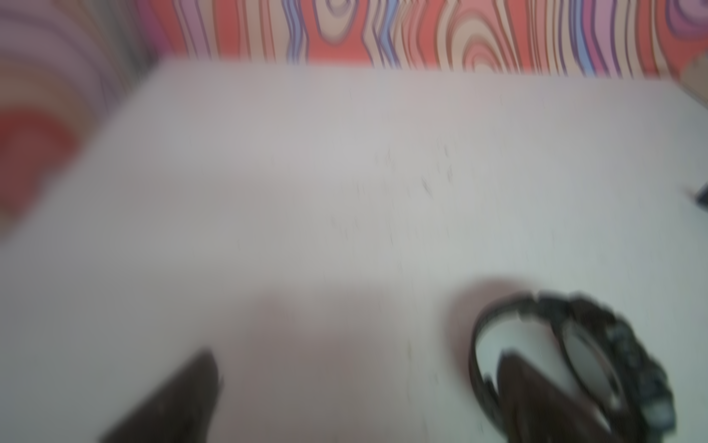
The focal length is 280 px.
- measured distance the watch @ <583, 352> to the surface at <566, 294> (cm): 5
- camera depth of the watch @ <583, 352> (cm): 15
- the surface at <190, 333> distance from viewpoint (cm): 17
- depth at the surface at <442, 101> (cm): 32
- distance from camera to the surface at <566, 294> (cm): 19
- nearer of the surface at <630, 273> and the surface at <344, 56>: surface at <630, 273>
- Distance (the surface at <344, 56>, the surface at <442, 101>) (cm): 15
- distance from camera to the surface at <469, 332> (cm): 17
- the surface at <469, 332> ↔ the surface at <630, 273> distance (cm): 13
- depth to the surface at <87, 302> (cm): 18
